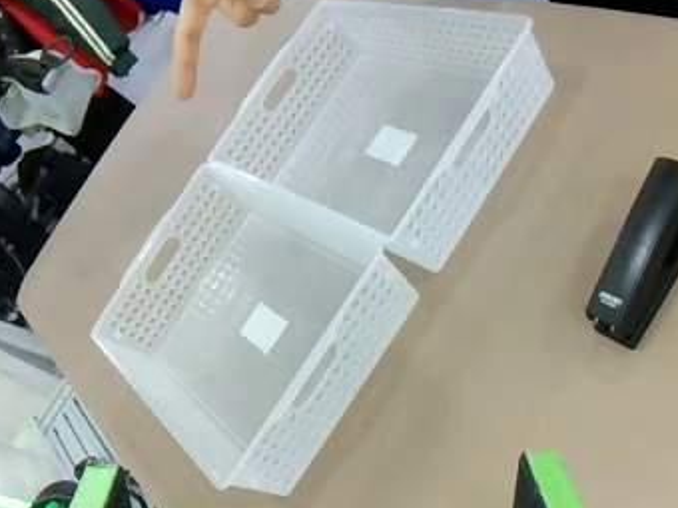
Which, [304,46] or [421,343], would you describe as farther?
[304,46]

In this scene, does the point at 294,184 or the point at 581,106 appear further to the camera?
the point at 294,184

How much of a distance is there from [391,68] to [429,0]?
10.0 centimetres

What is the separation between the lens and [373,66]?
75.2 centimetres

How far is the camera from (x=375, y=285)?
1.721 ft

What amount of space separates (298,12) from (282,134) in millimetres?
253

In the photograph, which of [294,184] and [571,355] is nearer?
[571,355]

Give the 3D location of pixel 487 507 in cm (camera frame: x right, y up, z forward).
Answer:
(9.8, -16.5, 44.8)

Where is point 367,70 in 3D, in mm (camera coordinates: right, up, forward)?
(32, 195, 756)

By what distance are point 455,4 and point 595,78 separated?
21.9 centimetres

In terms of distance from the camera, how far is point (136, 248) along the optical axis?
0.877 metres

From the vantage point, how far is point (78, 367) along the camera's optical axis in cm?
83.6

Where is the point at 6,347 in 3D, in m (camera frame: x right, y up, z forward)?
(-1.125, -0.316, 2.269)

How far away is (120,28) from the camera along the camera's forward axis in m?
1.942

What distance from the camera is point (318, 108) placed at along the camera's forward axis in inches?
30.16

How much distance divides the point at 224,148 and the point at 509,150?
0.978 ft

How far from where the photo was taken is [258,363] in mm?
643

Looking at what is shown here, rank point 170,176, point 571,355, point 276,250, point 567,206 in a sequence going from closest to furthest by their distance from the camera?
point 571,355, point 567,206, point 276,250, point 170,176

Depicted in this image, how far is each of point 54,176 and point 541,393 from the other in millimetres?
3417

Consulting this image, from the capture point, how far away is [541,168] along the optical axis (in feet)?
1.827

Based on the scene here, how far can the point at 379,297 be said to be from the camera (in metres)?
0.535

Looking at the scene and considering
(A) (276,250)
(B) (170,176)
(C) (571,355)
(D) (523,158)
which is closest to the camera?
(C) (571,355)

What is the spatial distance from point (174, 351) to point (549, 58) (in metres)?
0.462
